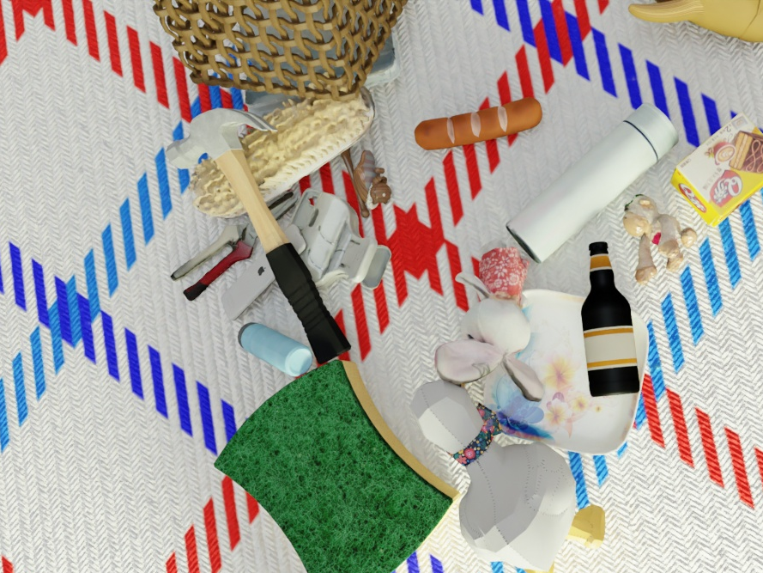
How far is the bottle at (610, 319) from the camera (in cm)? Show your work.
Edge pixels: (599, 241), (617, 395)
Real span parallel to the image plane ≈ 18.3 cm
Span in pixels = sqrt((617 - 599)^2 + (395 - 241)^2) = 155 px
Focal length ≈ 790 px
Depth = focal length * real span / span in pixels = 790 * 18.3 / 155 = 93.3 cm
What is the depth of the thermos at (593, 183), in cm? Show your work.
Edge pixels: (520, 246), (667, 117)
Real span parallel to the image plane ≈ 24.0 cm
Span in pixels = sqrt((667 - 520)^2 + (246 - 117)^2) = 196 px
Depth = focal length * real span / span in pixels = 790 * 24.0 / 196 = 96.7 cm
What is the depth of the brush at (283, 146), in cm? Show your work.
Edge pixels: (196, 207), (368, 91)
Real span parallel to the image plane ≈ 26.0 cm
Span in pixels = sqrt((368 - 196)^2 + (207 - 91)^2) = 207 px
Depth = focal length * real span / span in pixels = 790 * 26.0 / 207 = 99.2 cm
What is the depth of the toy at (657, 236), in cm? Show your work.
Edge pixels: (642, 194), (642, 284)
Real span parallel to the image plane ≈ 10.8 cm
Span in pixels = 284 - 194 = 90 px
Depth = focal length * real span / span in pixels = 790 * 10.8 / 90 = 94.8 cm
